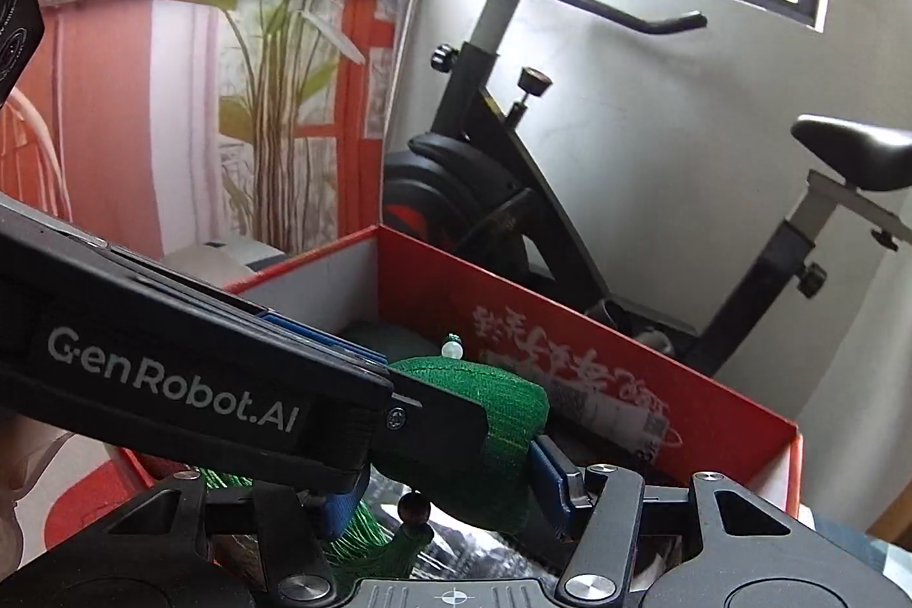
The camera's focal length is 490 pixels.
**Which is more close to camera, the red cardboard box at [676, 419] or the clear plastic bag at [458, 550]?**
The clear plastic bag.

